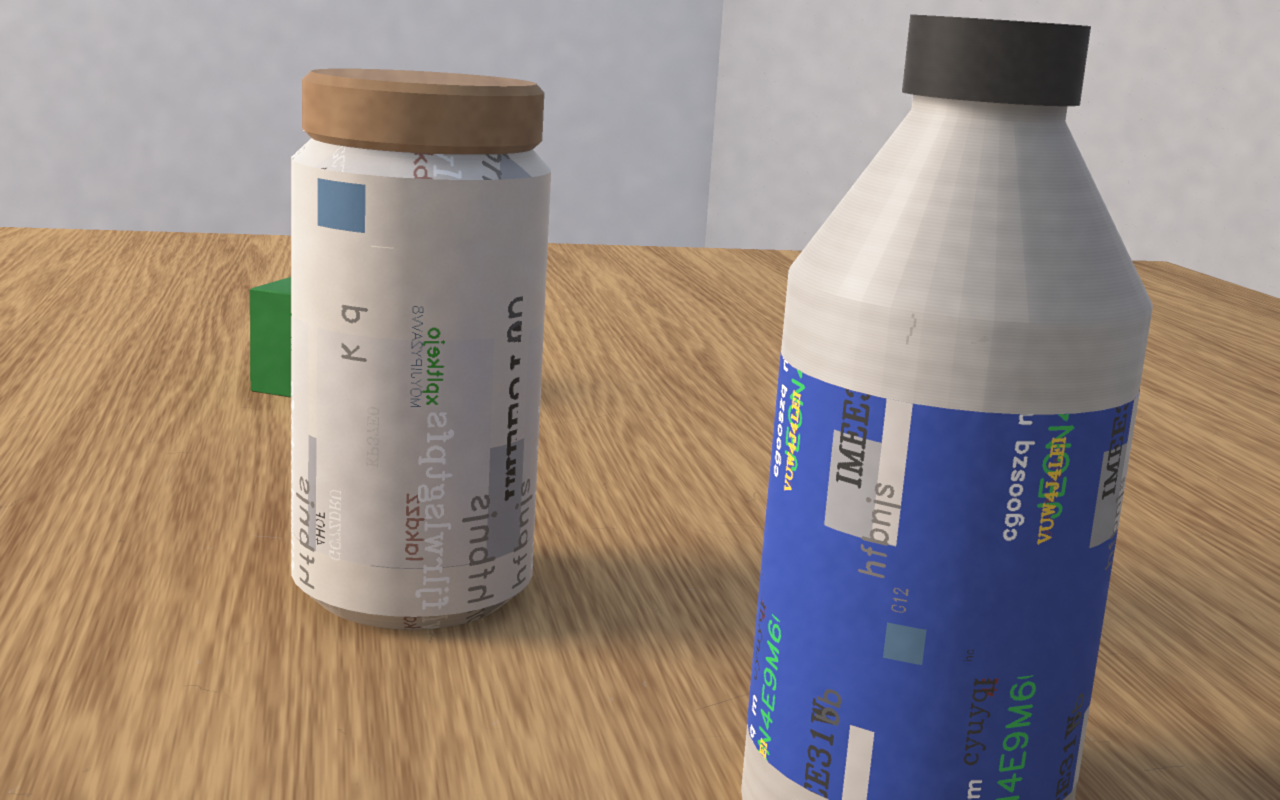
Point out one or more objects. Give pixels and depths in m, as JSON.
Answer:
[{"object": "bottle", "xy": [949, 445], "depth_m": 0.232}]

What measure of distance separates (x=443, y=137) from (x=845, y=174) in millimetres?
3499

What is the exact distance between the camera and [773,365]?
63.5 centimetres

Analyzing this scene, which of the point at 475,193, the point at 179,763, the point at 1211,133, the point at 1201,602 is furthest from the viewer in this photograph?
the point at 1211,133

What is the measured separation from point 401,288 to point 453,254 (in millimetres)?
14

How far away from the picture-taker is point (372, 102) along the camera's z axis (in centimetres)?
31.3

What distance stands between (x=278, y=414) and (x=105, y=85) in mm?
2533

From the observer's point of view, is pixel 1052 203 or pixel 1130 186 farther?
pixel 1130 186

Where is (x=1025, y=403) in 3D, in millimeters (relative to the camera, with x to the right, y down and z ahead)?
(61, 1, 230)

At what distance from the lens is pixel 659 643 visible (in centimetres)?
34.9

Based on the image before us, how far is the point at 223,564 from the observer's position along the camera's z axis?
380 millimetres

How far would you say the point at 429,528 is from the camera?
1.102ft

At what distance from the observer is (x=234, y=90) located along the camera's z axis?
9.812 ft

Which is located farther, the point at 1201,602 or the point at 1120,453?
the point at 1201,602

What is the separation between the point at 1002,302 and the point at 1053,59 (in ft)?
0.14

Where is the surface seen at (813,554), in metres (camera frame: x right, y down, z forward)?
(0.030, 0.027, 0.250)

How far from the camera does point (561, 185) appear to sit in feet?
12.08

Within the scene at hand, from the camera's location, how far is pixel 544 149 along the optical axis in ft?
11.86
